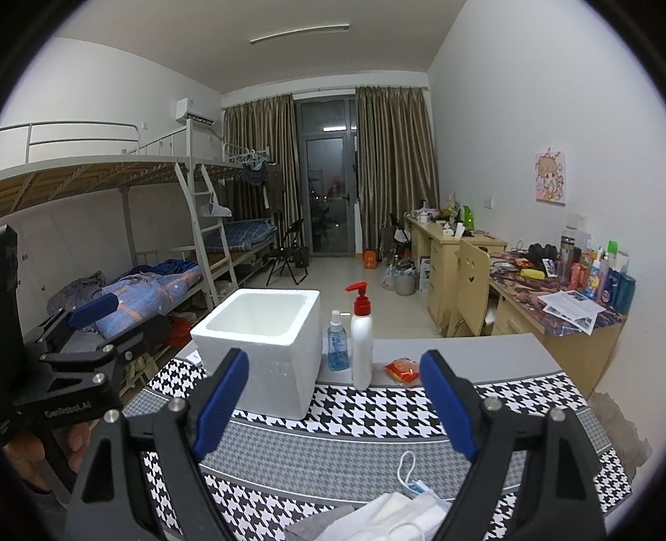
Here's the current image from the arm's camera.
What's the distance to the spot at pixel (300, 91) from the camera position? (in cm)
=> About 316.6 centimetres from the camera.
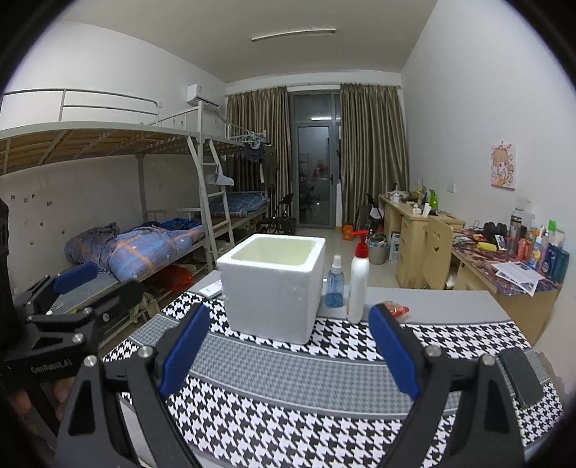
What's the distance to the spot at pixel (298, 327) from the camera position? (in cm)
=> About 38.0 centimetres from the camera.
